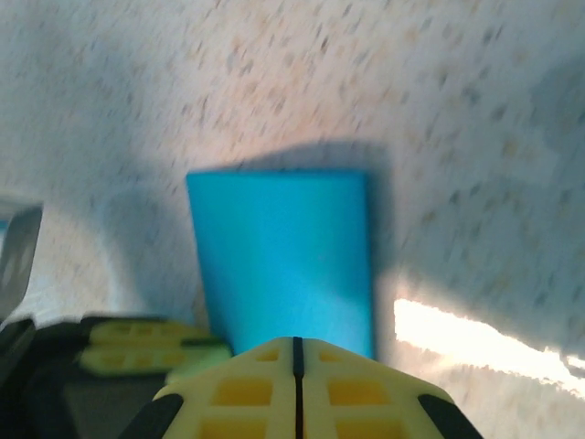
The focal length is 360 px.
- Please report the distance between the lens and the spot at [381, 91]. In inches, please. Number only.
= 3.9
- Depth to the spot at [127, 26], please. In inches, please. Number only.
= 6.3
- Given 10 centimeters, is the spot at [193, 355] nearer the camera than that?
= No
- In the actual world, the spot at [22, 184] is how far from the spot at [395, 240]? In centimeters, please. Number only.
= 33.0
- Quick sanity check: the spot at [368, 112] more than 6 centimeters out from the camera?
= Yes
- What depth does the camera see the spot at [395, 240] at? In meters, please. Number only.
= 0.108
